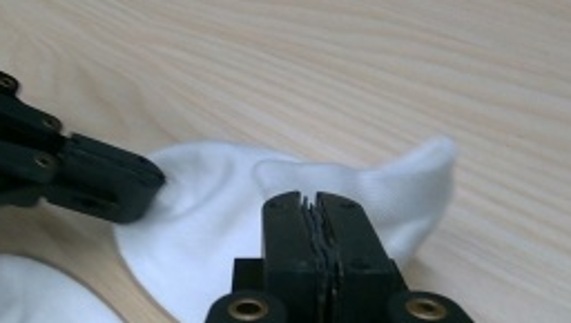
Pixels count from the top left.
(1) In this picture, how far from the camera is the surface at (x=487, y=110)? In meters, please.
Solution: about 0.217 m
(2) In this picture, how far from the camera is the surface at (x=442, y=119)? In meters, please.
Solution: about 0.217 m
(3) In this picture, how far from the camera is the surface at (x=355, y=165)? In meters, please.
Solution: about 0.206 m
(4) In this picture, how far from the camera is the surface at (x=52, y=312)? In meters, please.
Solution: about 0.177 m
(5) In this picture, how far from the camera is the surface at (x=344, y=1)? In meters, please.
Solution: about 0.278 m
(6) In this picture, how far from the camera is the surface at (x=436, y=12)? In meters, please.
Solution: about 0.262 m
